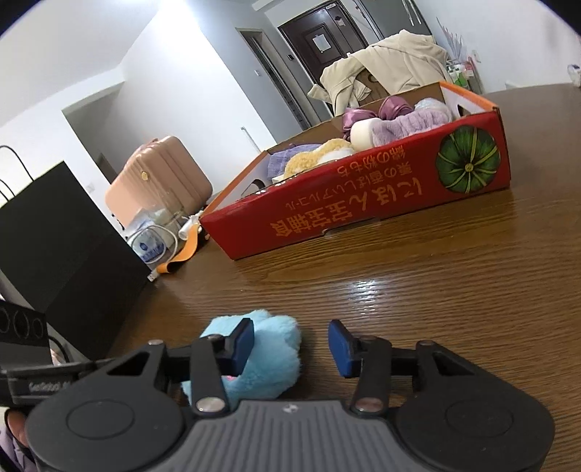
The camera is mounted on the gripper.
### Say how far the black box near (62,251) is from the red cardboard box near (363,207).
47.3 centimetres

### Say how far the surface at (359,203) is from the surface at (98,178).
301.2 centimetres

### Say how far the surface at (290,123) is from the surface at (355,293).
330.3 centimetres

